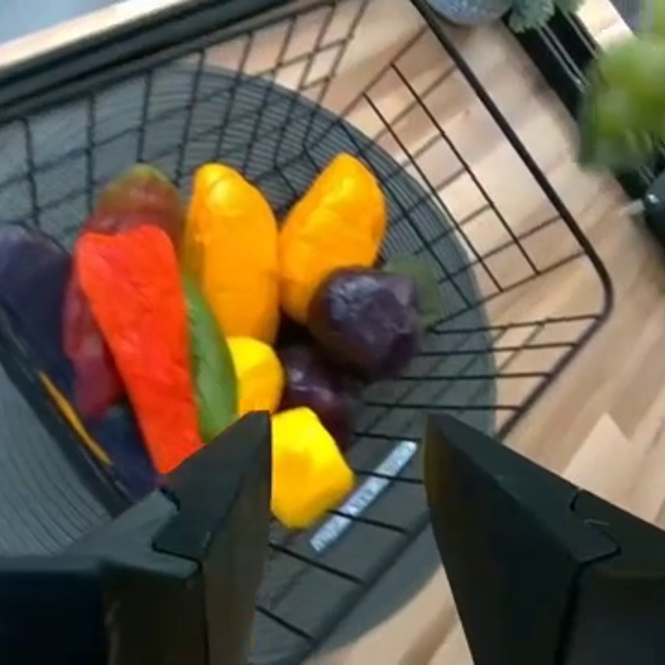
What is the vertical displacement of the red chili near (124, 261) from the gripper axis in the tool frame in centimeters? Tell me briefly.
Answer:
Roughly 0.9 centimeters up.
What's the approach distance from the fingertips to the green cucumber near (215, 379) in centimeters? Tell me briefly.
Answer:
Around 11.8 centimeters forward.
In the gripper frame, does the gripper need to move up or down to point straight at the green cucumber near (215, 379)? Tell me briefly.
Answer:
Move the gripper down.
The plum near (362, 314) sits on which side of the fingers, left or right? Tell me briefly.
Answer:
The plum near (362, 314)? right.
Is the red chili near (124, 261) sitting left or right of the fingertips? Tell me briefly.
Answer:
For the red chili near (124, 261), it's left.
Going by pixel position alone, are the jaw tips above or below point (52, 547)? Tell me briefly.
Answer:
The jaw tips appear above point (52, 547) in the image.
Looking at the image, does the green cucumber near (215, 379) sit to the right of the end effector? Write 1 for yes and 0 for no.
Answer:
0
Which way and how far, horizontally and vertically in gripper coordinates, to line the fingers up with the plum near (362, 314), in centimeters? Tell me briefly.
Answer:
It's 1.9 centimeters right and 3.7 centimeters down.
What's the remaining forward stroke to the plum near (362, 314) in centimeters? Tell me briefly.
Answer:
Estimated 19.1 centimeters.
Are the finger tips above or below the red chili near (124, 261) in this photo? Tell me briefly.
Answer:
The finger tips appear below the red chili near (124, 261) in the photo.
